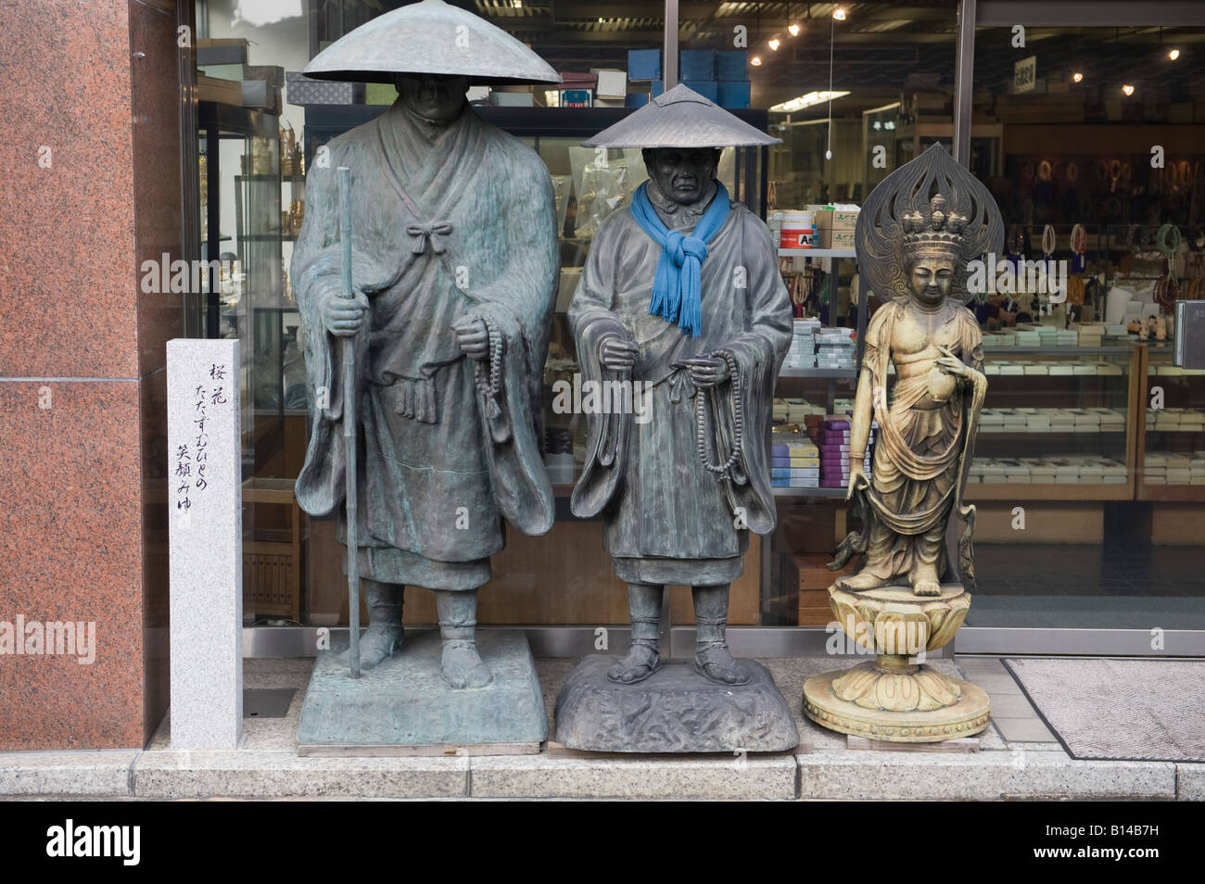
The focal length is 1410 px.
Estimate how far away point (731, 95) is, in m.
6.172
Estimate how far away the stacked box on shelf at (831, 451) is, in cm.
641.0
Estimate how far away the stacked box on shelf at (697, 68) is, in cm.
612.5
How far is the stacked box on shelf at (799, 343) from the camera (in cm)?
634.0
